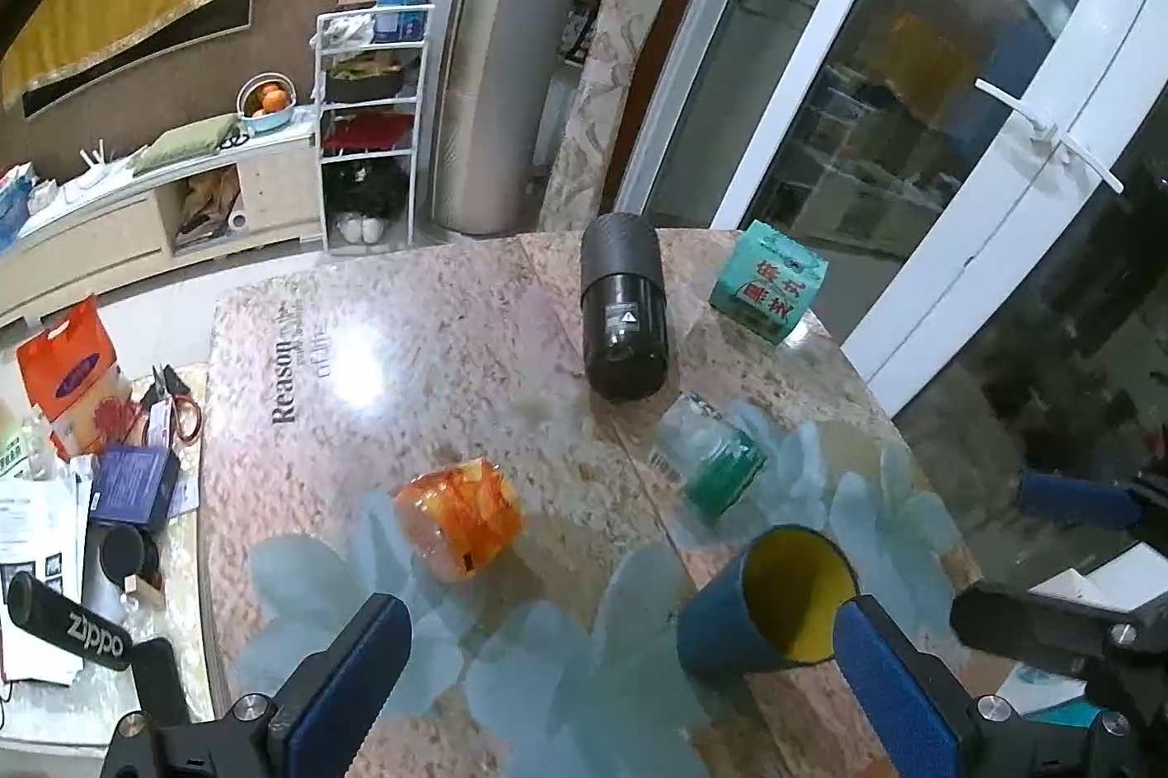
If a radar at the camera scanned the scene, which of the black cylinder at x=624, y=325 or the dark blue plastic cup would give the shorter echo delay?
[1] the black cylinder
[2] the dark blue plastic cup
[2] the dark blue plastic cup
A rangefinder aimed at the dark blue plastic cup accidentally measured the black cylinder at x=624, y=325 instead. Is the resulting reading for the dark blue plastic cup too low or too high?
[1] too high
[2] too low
[1] too high
